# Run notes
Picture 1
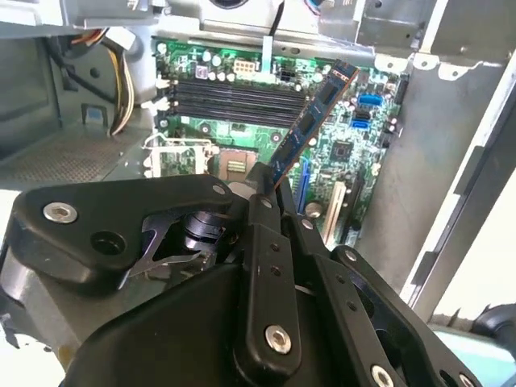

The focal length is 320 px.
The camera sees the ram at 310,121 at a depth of 141 millimeters.
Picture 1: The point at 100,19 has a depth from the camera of 191 millimeters.
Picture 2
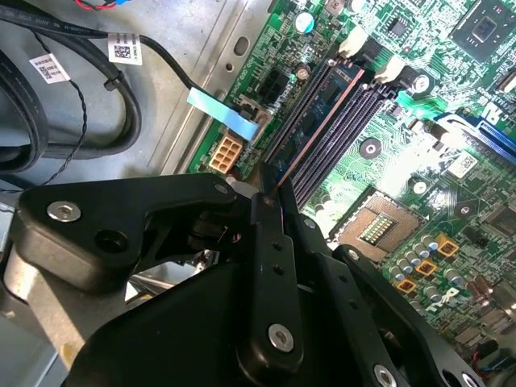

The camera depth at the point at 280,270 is 85 millimeters.
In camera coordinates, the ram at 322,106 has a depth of 157 millimeters.
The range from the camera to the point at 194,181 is 108 millimeters.
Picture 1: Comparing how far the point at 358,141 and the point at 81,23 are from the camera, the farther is the point at 358,141.
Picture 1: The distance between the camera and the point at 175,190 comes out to 100 millimeters.
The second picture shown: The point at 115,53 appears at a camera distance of 134 millimeters.
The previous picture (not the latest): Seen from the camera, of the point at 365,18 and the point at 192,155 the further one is the point at 192,155.
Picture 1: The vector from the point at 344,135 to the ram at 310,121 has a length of 207 millimeters.
